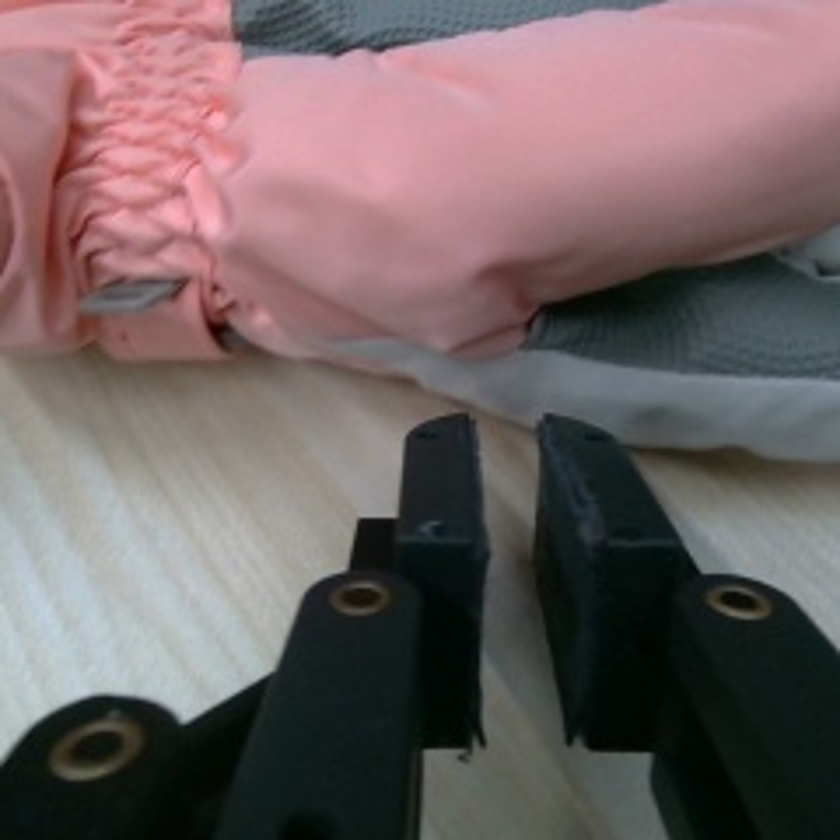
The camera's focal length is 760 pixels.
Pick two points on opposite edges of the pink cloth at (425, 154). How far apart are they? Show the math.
Actual span ≈ 3.9 cm
Edges: (425, 47), (425, 344)
Span in the image = 344 - 47 = 297 px
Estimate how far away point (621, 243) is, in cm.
9.1
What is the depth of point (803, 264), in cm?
10.8
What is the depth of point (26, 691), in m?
0.12
